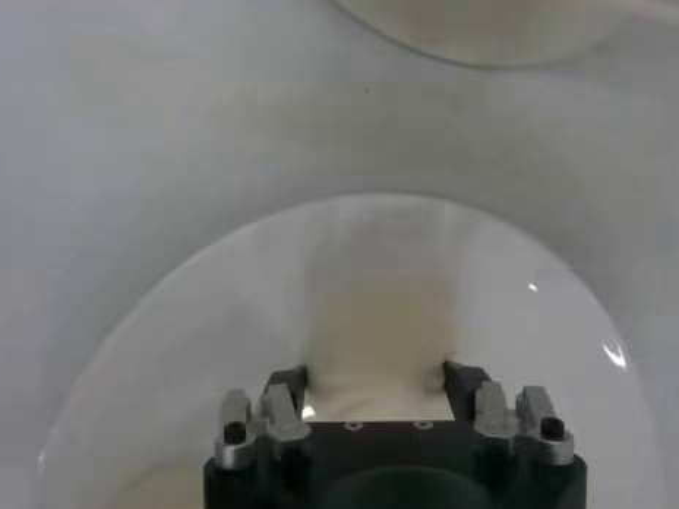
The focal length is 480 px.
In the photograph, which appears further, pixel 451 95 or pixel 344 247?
pixel 451 95

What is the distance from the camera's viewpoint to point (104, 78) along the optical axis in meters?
0.23

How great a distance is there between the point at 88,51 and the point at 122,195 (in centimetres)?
6.9

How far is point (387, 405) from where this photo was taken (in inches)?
9.63

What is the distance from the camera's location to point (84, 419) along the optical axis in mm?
198

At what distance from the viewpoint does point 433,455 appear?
0.482 feet

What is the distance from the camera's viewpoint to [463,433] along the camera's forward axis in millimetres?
158

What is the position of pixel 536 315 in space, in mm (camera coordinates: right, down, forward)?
(106, 33, 254)

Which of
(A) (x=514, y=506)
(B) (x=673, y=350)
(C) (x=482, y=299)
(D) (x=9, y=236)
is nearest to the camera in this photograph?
(A) (x=514, y=506)

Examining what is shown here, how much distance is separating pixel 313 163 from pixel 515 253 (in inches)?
4.50

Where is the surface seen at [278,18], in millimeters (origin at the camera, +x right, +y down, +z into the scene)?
(-31, -121, 251)

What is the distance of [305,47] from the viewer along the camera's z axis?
254 millimetres

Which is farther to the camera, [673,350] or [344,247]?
[673,350]

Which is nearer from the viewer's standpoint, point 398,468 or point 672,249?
point 398,468

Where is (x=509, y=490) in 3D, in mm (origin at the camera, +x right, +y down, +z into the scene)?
(49, 68, 135)

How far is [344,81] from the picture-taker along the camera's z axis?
10.12 inches

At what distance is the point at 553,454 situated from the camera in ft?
0.47

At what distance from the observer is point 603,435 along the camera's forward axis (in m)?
0.26

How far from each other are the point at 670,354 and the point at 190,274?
29.2 cm

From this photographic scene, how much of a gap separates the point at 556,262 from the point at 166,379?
0.656 ft

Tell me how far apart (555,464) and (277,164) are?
179 millimetres

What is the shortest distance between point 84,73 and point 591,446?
326mm

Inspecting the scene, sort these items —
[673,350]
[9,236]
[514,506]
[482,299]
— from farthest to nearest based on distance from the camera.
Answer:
[673,350] > [482,299] > [9,236] > [514,506]
